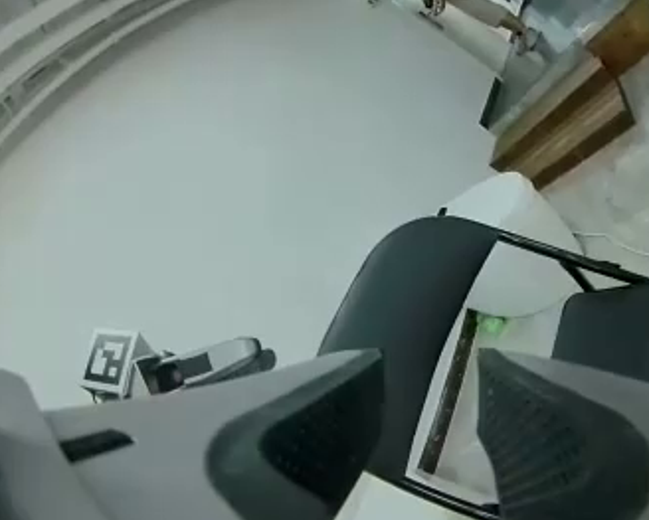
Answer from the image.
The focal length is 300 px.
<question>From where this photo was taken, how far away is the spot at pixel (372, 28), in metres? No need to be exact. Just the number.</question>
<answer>2.1</answer>
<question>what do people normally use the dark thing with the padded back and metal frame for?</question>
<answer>sitting on</answer>
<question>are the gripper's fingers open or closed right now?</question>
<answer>open</answer>
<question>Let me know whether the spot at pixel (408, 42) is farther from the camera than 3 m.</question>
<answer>no</answer>
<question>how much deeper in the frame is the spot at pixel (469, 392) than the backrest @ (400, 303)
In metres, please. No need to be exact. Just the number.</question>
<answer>0.8</answer>
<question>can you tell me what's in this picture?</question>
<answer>a wrist camera view past two gripper fingers, with a dark chair, a pale floor, a cube with a black and white marker on it and some wooden furniture in the corner.</answer>
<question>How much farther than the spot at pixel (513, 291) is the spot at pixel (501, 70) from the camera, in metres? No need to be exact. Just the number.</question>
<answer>1.3</answer>
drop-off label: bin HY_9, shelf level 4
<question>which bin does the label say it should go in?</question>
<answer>HY_9</answer>
